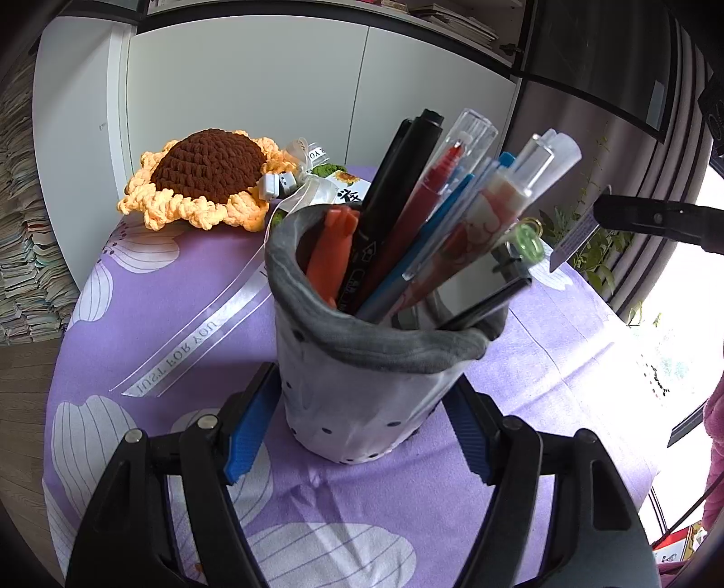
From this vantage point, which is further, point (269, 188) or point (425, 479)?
point (269, 188)

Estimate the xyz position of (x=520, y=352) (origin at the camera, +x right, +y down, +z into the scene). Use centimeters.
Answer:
(12.3, 4.5, 19.0)

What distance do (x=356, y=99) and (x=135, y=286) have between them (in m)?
0.590

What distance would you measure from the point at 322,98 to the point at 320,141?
0.350 feet

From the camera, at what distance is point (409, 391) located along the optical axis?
0.064 meters

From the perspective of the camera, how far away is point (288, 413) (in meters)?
0.107

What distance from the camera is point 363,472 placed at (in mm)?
115

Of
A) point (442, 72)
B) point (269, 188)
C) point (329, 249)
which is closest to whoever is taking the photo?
point (329, 249)

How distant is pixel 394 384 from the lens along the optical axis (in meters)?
0.061

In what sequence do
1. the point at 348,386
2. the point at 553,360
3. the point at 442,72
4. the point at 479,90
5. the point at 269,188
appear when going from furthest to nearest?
the point at 479,90, the point at 442,72, the point at 269,188, the point at 553,360, the point at 348,386

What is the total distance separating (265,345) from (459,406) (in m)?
0.118

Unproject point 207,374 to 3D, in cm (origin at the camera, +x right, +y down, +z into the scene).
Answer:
(-9.0, 4.5, 13.7)

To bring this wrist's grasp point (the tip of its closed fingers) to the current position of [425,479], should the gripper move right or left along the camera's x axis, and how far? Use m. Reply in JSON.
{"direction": "right", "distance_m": 0.031}

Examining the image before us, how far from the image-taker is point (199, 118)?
413 mm

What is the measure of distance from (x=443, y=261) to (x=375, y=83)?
0.649 meters

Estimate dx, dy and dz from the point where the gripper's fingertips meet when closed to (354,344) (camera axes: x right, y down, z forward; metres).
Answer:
(-0.002, -0.025, -0.075)

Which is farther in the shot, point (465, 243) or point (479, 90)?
point (479, 90)

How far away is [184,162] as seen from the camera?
200 mm

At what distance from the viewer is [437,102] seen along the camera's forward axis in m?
0.587

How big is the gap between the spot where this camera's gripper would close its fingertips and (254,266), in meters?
0.113

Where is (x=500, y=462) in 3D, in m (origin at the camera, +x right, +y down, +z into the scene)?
(0.039, 0.047, 0.061)

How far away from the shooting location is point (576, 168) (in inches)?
22.52

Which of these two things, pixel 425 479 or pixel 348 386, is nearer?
pixel 348 386

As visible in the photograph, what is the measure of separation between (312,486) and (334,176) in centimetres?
28.3

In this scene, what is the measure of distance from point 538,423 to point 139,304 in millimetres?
298

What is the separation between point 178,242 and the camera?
21.9 centimetres

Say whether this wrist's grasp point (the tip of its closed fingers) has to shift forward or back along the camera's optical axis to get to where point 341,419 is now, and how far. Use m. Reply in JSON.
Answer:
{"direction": "back", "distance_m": 0.052}
